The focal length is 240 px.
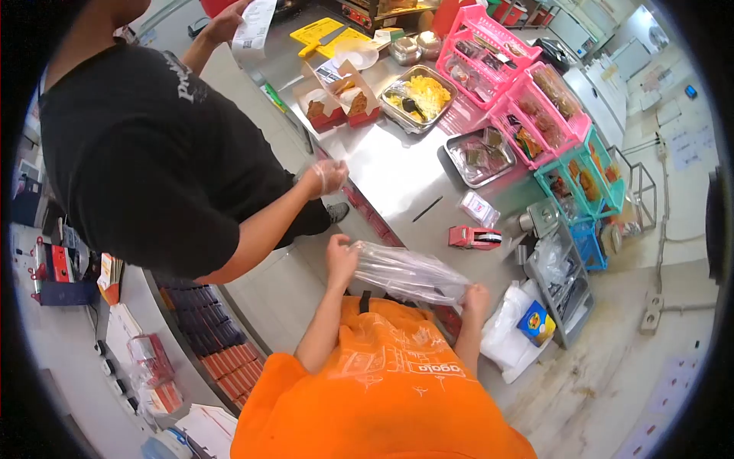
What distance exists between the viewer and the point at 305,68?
2.420ft

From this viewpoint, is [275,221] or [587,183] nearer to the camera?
[275,221]

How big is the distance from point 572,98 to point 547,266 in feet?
2.092

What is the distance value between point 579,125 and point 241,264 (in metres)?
1.086

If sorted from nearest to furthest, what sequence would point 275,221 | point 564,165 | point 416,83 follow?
point 275,221 → point 564,165 → point 416,83

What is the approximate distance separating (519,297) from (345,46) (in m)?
1.167

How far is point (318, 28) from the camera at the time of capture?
84.0 centimetres

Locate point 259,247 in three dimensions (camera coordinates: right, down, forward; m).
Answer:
(-0.191, 0.035, 0.372)

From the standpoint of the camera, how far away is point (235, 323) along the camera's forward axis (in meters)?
1.184

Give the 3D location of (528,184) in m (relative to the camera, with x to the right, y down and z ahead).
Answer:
(0.665, -0.179, 0.807)

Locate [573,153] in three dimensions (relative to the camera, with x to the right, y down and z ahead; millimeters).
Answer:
(770, -278, 603)

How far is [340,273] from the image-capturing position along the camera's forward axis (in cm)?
47.6

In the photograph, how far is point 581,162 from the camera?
0.616m

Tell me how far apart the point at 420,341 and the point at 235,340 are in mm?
1245

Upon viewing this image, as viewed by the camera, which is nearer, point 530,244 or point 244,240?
point 244,240

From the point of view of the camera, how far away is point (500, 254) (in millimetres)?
750

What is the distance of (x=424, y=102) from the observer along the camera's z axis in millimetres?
754

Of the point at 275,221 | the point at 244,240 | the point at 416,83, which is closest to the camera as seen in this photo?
the point at 244,240

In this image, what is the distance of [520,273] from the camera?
0.733 metres

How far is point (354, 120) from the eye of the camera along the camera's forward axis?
73.4 cm

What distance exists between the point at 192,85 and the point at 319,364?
1.602ft

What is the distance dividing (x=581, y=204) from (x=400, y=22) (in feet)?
3.699
